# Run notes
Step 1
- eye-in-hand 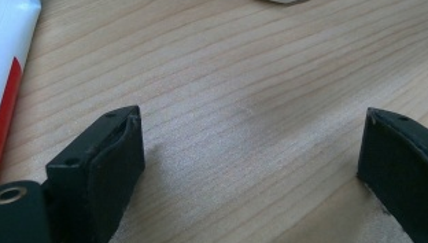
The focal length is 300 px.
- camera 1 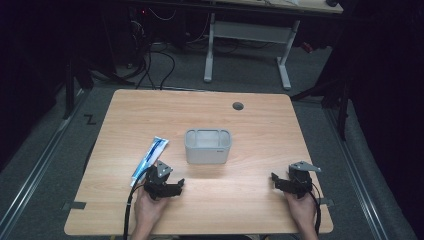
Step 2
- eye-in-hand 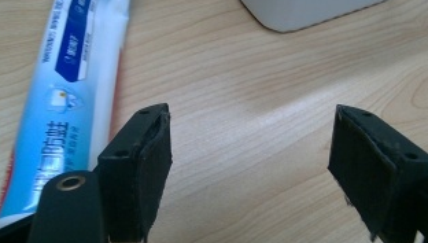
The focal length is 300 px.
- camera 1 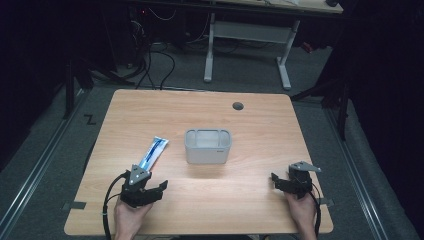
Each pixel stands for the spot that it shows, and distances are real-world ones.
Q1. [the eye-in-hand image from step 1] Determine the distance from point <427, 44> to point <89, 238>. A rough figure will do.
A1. Approximately 15 cm.

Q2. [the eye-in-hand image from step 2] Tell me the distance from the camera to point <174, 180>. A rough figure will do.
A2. Depth: 16 cm.

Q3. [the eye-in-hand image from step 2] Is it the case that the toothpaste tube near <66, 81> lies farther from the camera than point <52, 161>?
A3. Yes.

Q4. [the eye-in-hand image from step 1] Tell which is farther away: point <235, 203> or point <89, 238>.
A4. I think point <235, 203>.

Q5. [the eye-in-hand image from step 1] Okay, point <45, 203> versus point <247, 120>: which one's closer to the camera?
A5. Point <45, 203>, it seems.

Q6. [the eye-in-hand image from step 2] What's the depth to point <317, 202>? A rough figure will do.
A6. Roughly 16 cm from the viewpoint.

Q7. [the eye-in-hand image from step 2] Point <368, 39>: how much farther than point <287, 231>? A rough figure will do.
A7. 8 cm, approximately.

